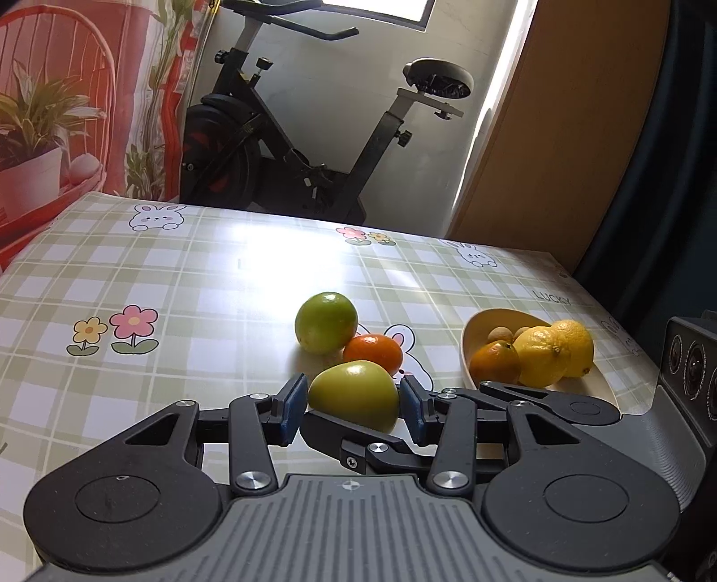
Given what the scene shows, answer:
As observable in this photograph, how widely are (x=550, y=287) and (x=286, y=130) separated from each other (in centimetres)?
117.4

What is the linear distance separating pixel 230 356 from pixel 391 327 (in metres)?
0.146

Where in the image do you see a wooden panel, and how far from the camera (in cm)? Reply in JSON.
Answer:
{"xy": [560, 134], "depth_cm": 52.0}

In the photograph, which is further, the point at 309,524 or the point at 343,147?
the point at 343,147

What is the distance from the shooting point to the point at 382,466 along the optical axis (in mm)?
98

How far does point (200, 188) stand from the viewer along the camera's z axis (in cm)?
109.6

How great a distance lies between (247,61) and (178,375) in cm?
112.0

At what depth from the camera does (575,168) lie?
1.794ft

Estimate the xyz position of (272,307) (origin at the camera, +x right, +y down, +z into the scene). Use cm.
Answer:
(-6.9, 0.5, 28.6)

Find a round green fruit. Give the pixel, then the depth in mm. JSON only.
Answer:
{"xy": [326, 329], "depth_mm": 235}

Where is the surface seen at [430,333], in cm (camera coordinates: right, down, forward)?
(7.6, 3.0, 31.5)

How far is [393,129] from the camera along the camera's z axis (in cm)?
89.0

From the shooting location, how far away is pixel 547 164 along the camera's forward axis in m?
0.563

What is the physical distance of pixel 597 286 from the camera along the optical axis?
0.616 m

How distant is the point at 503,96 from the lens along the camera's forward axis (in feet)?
1.773

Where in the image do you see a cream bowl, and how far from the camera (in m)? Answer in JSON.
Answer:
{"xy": [493, 316], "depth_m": 0.323}

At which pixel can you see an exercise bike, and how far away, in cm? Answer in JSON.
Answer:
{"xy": [367, 158], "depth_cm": 95.4}

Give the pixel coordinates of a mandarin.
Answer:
(374, 354)

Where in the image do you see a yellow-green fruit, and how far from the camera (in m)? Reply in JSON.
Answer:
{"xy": [354, 392], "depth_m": 0.142}

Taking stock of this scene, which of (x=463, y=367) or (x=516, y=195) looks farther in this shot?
(x=516, y=195)

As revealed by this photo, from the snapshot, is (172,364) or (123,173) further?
(123,173)

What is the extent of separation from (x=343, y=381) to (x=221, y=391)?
104mm

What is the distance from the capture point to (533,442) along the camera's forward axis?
0.068 meters
